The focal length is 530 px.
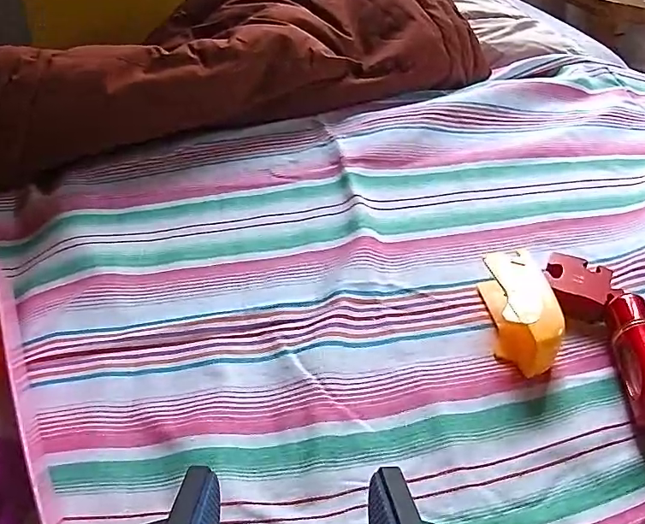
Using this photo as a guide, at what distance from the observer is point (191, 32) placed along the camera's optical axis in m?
0.48

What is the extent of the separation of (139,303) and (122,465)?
0.314ft

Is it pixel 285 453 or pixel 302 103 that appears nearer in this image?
pixel 285 453

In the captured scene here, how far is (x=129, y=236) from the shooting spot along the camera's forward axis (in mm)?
304

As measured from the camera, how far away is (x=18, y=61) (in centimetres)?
31.5

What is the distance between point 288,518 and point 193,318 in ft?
0.37

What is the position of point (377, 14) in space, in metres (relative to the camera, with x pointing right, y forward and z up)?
(0.052, 0.443, 0.229)

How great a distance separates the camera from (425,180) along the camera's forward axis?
33.8cm

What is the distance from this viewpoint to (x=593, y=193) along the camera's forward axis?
332 mm

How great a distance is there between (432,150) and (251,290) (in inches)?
6.98

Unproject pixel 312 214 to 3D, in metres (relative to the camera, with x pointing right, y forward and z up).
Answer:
(-0.006, 0.312, 0.028)

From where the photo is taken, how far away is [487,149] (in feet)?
1.21

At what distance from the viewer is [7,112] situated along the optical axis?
316 mm

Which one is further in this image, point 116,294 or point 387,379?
point 116,294

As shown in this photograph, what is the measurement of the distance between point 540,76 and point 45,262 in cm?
47.0

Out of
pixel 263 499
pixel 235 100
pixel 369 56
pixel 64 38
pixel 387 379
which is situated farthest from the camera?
pixel 64 38

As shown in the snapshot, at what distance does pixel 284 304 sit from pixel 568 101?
0.34 meters

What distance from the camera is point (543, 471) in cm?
18.5

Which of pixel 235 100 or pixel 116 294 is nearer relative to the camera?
pixel 116 294

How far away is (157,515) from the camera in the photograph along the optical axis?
173mm

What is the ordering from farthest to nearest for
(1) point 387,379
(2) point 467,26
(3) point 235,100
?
(2) point 467,26
(3) point 235,100
(1) point 387,379

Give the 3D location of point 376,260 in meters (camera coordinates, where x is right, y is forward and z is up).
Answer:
(0.029, 0.277, 0.001)

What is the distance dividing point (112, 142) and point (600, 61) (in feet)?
1.69
